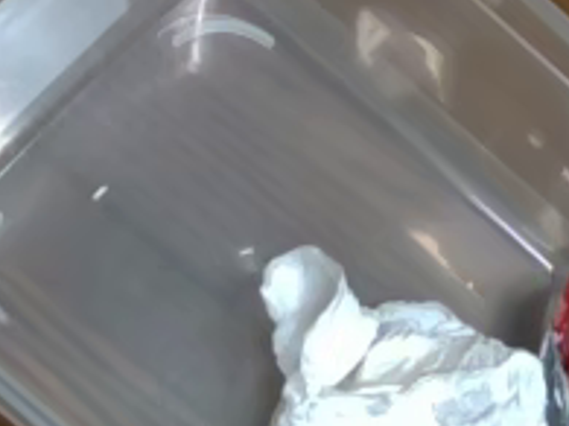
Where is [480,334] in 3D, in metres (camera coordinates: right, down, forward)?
(0.069, 0.043, 0.327)

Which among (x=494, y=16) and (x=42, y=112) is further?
(x=42, y=112)

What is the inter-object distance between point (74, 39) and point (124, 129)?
1.73 inches

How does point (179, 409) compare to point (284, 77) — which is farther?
point (284, 77)

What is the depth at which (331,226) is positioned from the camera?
36.1cm

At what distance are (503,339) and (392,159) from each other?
8.2 cm

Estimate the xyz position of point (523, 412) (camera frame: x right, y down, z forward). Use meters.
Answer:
(0.081, 0.068, 0.312)

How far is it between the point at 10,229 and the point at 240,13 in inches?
4.70

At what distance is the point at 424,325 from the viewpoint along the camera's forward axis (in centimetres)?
32.4

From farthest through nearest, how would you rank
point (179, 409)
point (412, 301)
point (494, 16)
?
point (412, 301)
point (179, 409)
point (494, 16)

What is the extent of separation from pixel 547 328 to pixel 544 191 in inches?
2.20

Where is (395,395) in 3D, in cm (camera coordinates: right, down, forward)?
(3.7, 6.0, 30.7)

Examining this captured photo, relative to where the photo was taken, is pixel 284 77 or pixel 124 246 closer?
pixel 124 246

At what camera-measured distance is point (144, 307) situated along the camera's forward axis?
0.340 metres

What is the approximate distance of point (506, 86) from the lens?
0.323 meters

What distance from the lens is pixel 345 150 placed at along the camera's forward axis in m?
0.371

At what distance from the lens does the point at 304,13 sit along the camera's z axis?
0.374 metres

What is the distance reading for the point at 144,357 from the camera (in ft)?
1.101

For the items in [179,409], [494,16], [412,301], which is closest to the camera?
[494,16]

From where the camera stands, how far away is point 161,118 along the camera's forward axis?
36.0cm

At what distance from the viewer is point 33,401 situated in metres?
0.299

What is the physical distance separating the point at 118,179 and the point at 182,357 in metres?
0.068

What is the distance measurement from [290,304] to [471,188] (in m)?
0.106
